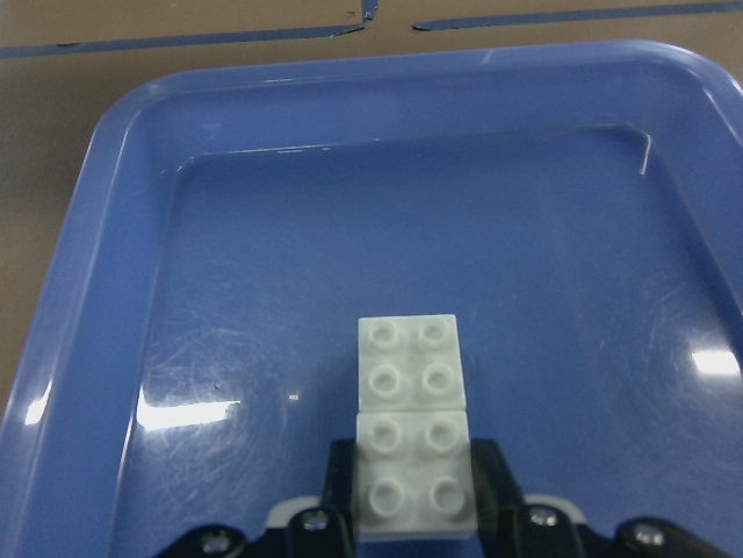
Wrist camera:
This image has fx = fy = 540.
Distance and direction, both horizontal and vertical, from the gripper's aim to the block at (409, 353)?
For a straight-on approach to the block at (409, 353), shift the end effector 0 cm to the left and 3 cm up.
What's the range from the camera to the block at (409, 353)?
The distance between the lens and the block at (409, 353) is 17 cm.
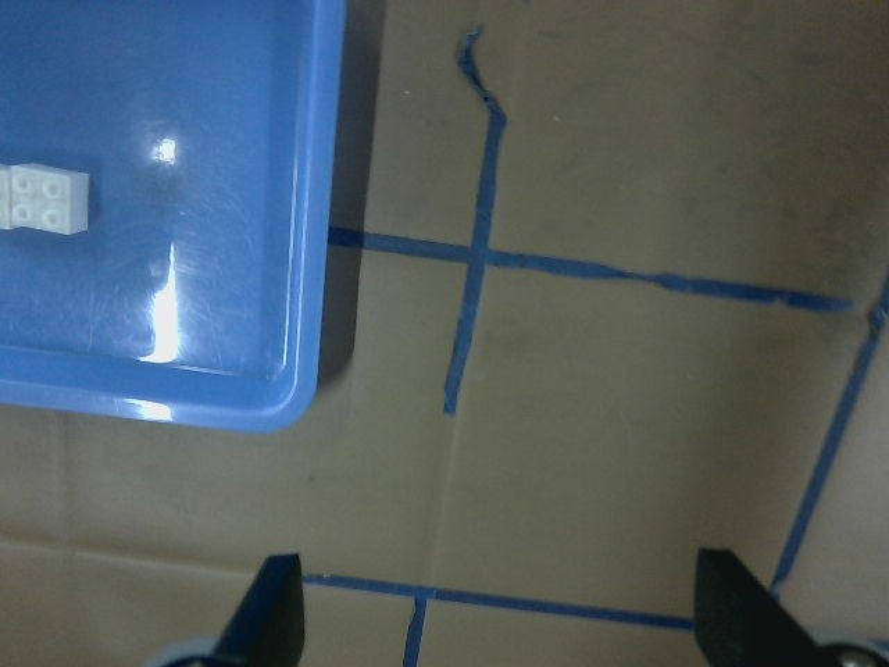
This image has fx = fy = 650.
Distance and direction, both horizontal and vertical, from the gripper's aim to the block at (50, 198)?
For a straight-on approach to the block at (50, 198), shift the end effector 23 cm to the left and 11 cm up.
What's the range from the camera to the block at (50, 198)?
The distance between the lens and the block at (50, 198) is 35 cm.
